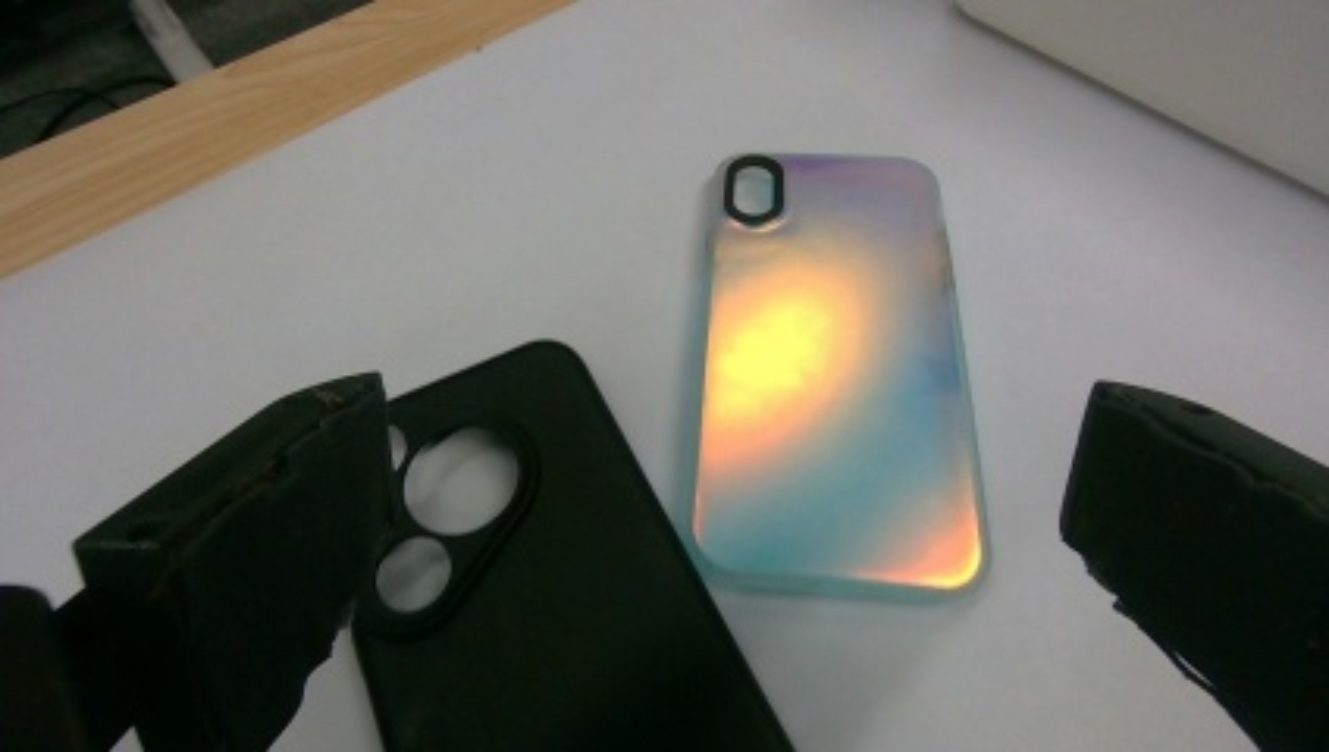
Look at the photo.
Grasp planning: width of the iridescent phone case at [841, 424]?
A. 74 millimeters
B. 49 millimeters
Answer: A.
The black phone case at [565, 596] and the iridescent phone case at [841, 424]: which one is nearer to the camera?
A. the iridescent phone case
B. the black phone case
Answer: B.
